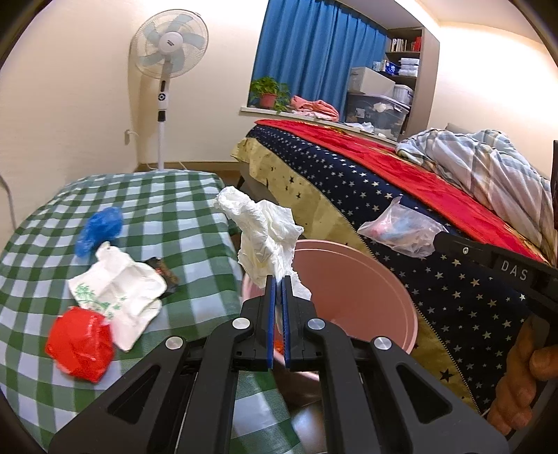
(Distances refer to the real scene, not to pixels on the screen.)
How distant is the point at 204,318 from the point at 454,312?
31.2cm

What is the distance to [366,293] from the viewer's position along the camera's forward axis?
34.9 centimetres

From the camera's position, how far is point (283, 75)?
1.81 meters

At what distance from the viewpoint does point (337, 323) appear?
40.2cm

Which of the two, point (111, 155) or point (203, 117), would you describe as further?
point (203, 117)

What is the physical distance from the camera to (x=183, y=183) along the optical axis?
1.485 ft

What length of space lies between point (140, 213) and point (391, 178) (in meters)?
0.46

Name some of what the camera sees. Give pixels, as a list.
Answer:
- fan (169, 43)

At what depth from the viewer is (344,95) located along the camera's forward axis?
209.4 cm

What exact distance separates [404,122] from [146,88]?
2562mm

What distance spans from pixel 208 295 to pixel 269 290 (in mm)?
137

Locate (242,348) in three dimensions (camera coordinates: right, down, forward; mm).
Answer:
(-13, 43, 68)

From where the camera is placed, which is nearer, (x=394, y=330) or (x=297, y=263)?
(x=394, y=330)

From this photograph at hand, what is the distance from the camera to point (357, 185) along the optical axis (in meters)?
0.38

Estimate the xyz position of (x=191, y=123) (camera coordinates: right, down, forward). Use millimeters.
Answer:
(-606, -722, 1272)

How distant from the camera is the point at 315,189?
19.47 inches

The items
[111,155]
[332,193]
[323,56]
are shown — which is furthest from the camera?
[323,56]

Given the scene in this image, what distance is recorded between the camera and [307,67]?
1819 mm
